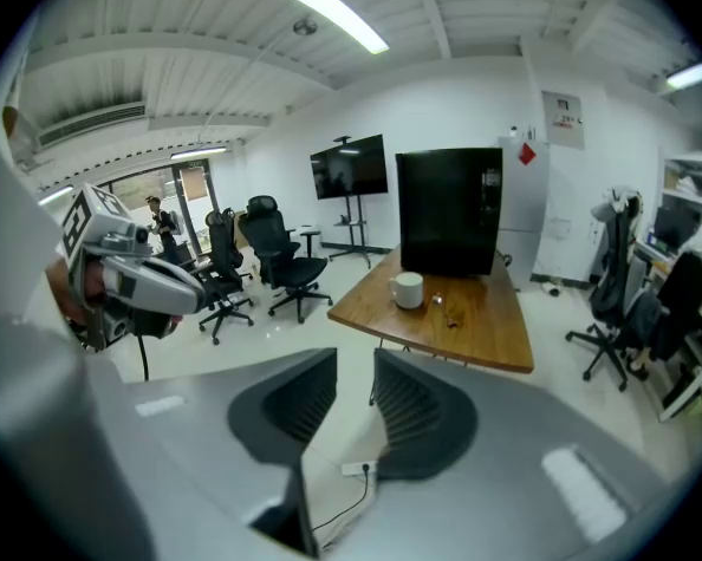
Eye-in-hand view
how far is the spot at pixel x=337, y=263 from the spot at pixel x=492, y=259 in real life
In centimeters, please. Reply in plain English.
As the crow flies, the spot at pixel x=492, y=259 to the spot at pixel x=337, y=263 is 230.6 centimeters.
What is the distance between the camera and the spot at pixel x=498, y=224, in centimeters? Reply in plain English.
The spot at pixel x=498, y=224 lies at roughly 48.9 centimeters from the camera.
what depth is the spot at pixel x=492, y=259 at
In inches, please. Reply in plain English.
In this image, the depth of the spot at pixel x=492, y=259 is roughly 21.7 inches.
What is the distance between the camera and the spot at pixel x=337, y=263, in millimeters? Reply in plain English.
Seen from the camera, the spot at pixel x=337, y=263 lies at a depth of 2730 millimeters.
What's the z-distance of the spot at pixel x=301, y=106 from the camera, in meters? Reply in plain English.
The distance from the camera to the spot at pixel x=301, y=106 is 2.263 meters.
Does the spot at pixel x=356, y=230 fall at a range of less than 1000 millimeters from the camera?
no
